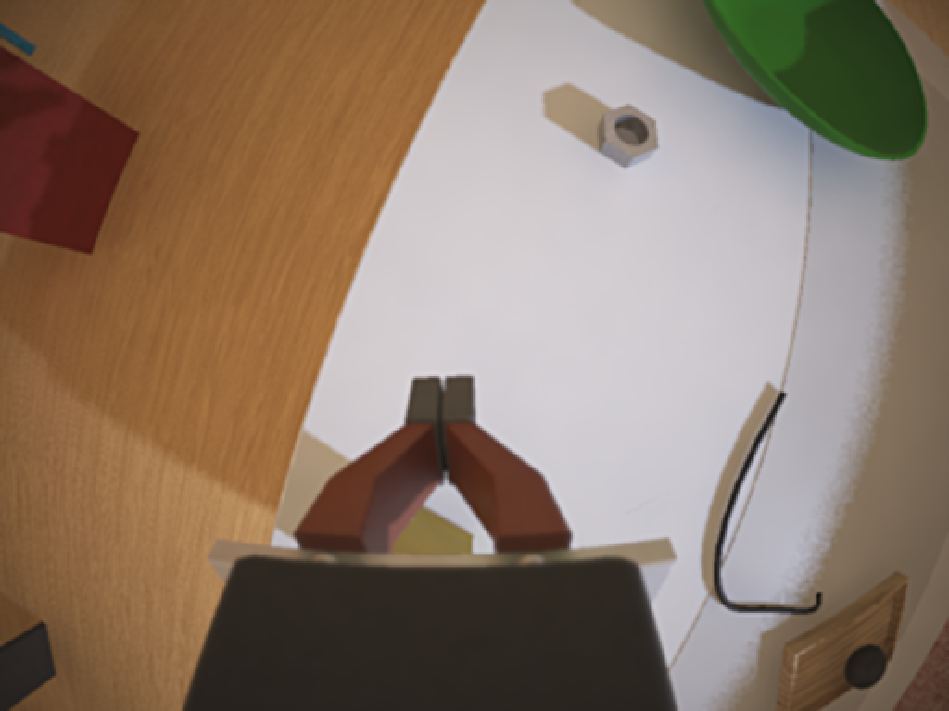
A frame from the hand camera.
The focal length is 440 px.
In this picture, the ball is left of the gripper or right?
For the ball, it's right.
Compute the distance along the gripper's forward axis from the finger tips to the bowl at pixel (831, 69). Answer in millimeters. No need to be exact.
154 mm in the pointing direction.
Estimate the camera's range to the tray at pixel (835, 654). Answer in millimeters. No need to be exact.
Close to 184 mm.
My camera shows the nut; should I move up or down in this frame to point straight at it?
It's up.
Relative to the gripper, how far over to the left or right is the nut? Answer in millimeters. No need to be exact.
Something like 86 mm to the right.
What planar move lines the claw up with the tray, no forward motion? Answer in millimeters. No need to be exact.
The move is 256 mm to the right and 197 mm down.
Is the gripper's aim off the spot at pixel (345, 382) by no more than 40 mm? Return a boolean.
false
